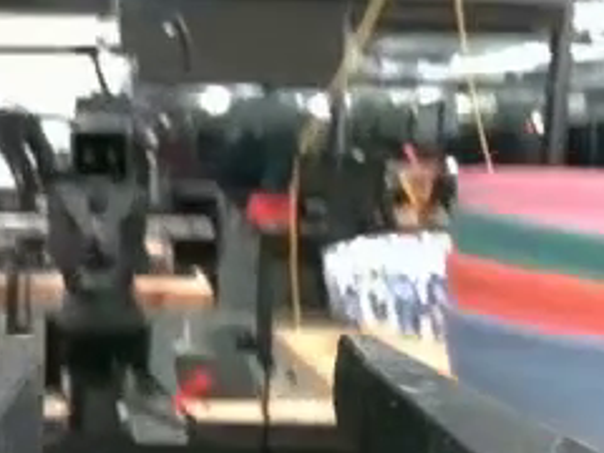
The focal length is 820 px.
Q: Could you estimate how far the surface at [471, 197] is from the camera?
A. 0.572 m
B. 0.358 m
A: B.
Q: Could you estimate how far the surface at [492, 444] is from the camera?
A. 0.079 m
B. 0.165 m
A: A.
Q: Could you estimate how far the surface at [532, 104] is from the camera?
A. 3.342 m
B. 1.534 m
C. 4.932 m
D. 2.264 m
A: C.
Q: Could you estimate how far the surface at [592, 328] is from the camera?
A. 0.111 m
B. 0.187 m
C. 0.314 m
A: C.
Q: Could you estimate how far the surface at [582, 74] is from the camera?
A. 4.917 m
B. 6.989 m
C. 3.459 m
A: A.
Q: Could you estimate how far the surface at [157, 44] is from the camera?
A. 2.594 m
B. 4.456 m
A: B.
